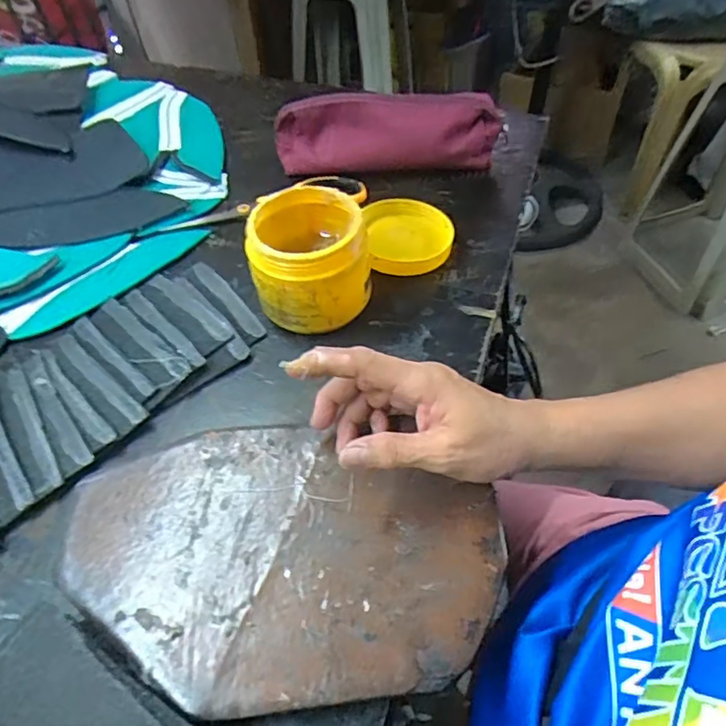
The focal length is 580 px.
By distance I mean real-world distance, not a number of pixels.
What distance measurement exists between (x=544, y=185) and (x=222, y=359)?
1450 mm

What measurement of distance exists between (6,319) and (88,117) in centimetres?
27.4

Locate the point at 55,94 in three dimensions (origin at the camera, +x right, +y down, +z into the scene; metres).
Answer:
(-0.349, -0.305, 0.653)

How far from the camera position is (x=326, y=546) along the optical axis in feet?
1.143

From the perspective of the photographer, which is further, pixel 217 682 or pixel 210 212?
pixel 210 212

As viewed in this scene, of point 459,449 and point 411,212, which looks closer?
point 459,449

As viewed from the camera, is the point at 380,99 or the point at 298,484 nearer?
the point at 298,484

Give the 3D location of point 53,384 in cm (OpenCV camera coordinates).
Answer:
(-23.5, 1.6, 43.8)

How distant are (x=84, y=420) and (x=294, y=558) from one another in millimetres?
192

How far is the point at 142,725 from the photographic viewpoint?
0.897ft

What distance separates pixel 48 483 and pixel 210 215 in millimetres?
303

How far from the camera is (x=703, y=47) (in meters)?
1.212

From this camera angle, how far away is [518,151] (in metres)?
0.623

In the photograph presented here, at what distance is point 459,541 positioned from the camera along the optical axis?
13.60 inches

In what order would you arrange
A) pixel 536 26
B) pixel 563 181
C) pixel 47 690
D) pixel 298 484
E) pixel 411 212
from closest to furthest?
pixel 47 690, pixel 298 484, pixel 411 212, pixel 536 26, pixel 563 181

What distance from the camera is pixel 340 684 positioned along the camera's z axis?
0.303 meters

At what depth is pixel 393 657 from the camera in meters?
0.309

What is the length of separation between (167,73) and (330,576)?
2.318 ft

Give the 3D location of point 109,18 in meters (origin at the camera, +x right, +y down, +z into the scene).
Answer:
(-0.948, -1.292, 2.155)

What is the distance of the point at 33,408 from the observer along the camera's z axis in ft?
1.389

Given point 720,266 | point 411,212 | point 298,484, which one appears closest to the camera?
point 298,484

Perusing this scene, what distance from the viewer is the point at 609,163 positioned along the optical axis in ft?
5.367

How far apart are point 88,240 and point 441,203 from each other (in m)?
0.346
